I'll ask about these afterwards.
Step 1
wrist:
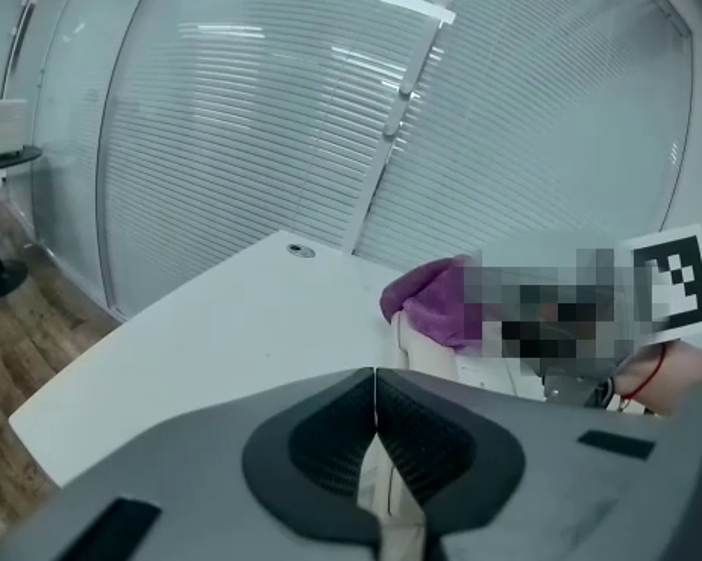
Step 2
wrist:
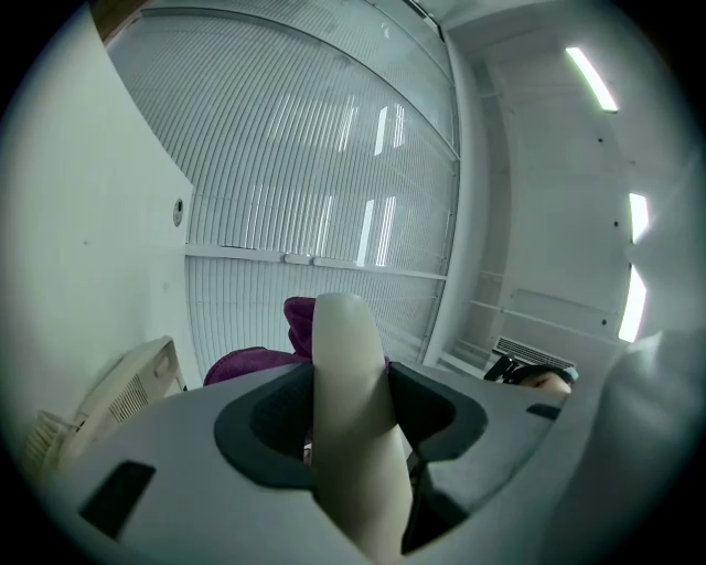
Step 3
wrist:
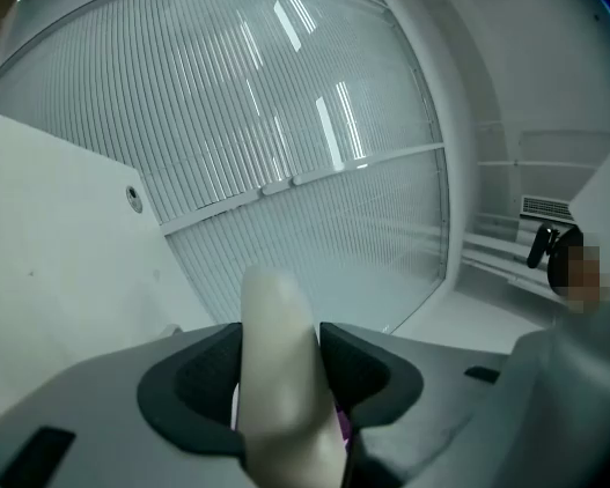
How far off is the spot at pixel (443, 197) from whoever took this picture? 113.0 centimetres, roughly.
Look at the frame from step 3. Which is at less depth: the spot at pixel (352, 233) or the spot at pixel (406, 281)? The spot at pixel (352, 233) sits closer.
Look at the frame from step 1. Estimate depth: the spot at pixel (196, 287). The spot at pixel (196, 287) sits about 31.1 centimetres away.
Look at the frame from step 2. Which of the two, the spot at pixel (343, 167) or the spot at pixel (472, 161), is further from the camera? Probably the spot at pixel (472, 161).
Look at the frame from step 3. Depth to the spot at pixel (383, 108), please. 70.5 centimetres from the camera.
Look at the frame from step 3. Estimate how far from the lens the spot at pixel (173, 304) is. Close to 31.4 centimetres.
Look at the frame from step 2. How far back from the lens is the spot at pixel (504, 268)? Close to 166.7 centimetres.
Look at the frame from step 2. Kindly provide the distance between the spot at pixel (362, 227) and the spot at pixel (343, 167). Looks like 27.7 centimetres.
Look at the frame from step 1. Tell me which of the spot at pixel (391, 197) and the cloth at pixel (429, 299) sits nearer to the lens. It looks like the cloth at pixel (429, 299) is nearer.
